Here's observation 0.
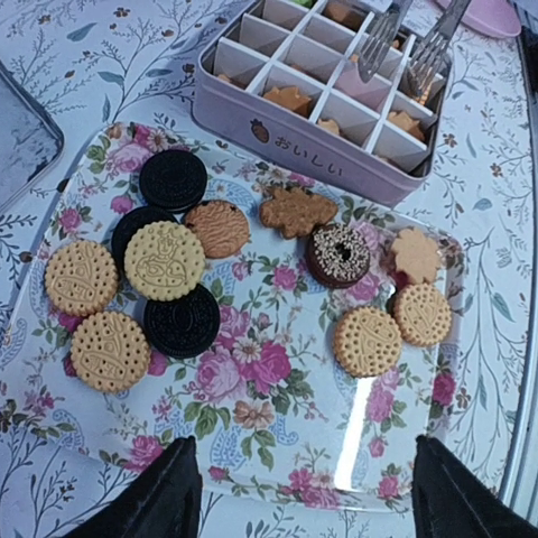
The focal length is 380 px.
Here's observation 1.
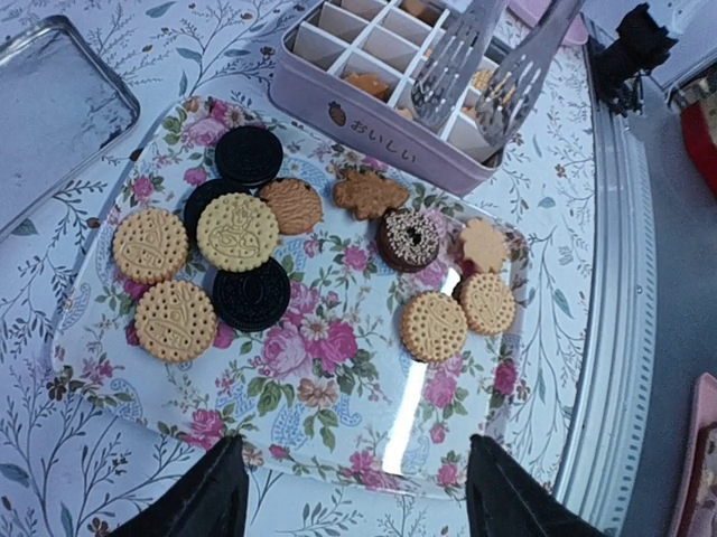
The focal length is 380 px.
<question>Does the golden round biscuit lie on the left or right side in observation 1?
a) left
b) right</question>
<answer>a</answer>
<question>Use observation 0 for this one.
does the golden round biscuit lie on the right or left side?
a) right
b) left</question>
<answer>b</answer>
